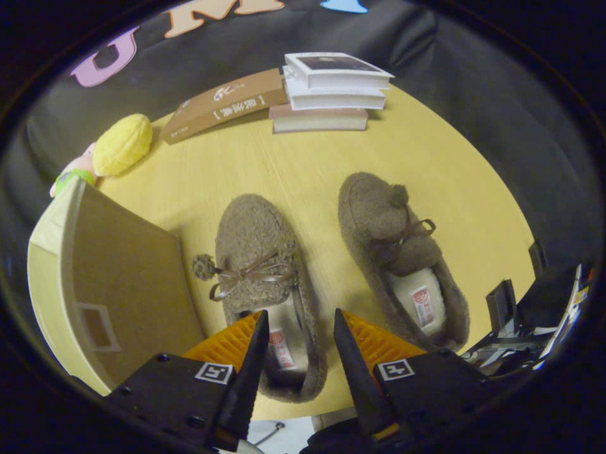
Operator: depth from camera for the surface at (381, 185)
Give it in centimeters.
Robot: 19.1
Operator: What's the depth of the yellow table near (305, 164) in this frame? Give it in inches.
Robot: 11.3
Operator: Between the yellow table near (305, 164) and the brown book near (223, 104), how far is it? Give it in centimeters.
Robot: 21.4
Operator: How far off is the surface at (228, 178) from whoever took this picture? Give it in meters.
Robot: 0.283
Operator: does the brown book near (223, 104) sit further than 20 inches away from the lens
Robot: no
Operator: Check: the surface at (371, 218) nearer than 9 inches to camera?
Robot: yes
